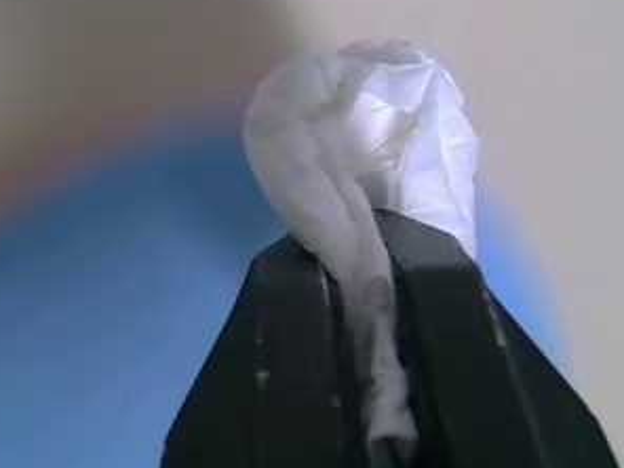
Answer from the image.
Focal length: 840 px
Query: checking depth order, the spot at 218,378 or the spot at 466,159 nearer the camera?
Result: The spot at 218,378
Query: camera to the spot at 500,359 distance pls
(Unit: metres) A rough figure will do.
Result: 0.07 metres
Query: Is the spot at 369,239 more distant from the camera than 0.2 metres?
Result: No
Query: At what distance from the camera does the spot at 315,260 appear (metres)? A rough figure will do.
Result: 0.08 metres
